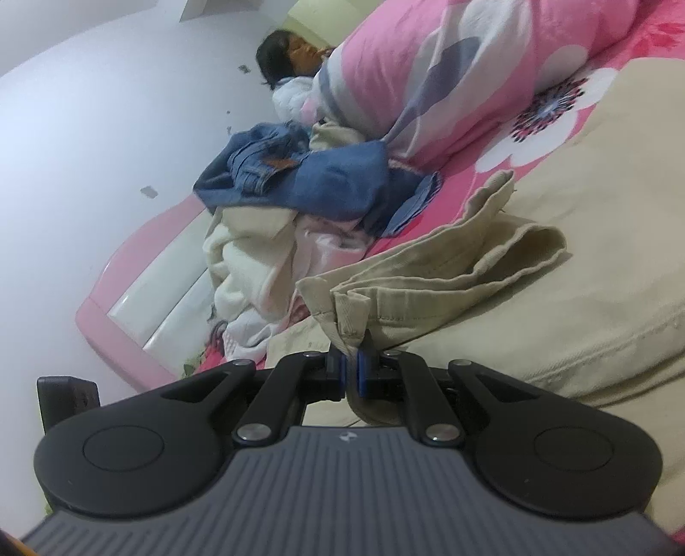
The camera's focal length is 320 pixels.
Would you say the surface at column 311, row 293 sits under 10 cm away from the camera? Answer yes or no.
no

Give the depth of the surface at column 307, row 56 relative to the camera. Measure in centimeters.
103.2 cm

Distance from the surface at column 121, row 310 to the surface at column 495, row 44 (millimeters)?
1348 mm

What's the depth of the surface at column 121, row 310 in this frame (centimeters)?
100.7 cm

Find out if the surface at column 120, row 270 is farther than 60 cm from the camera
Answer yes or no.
yes

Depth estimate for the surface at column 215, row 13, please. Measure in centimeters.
202.0 cm

